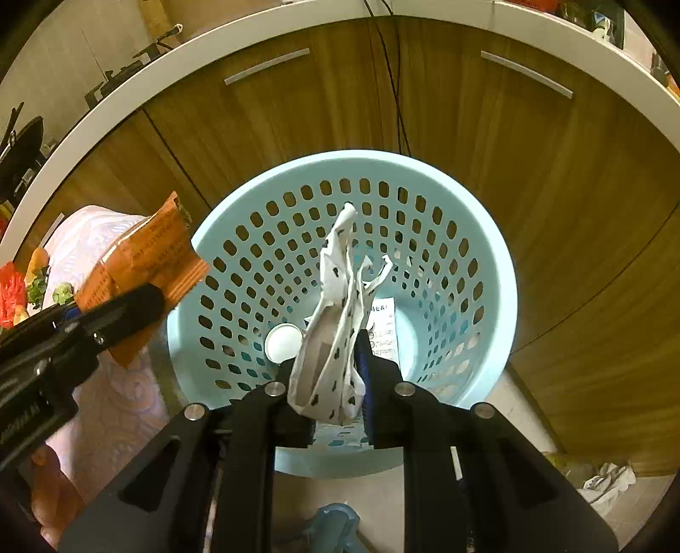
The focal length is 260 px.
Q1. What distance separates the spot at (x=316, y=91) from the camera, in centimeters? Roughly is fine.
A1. 37 cm

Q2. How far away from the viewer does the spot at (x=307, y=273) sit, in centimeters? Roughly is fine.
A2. 36 cm

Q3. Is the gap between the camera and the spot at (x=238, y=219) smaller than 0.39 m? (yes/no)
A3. yes

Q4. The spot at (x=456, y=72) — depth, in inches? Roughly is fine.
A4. 11 in

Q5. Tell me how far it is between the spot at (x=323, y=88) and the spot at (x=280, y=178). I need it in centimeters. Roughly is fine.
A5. 27 cm

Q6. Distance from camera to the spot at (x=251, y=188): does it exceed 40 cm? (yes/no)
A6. no

